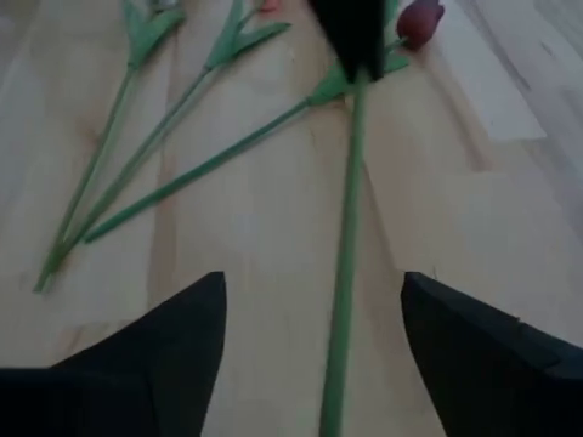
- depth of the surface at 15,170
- 10.3 in
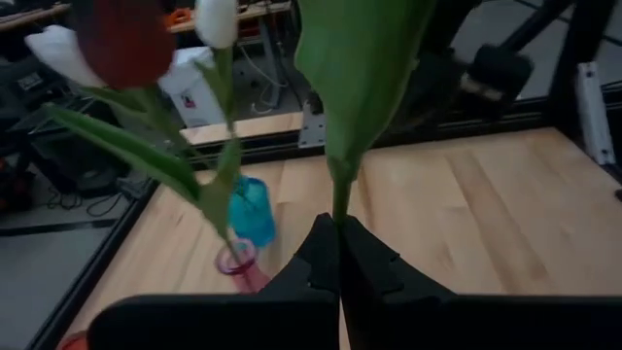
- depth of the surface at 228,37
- 9.0 in
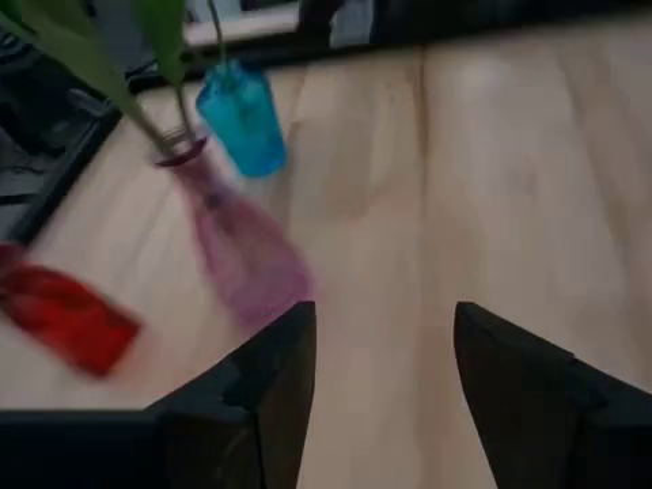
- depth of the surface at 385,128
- 17.1 in
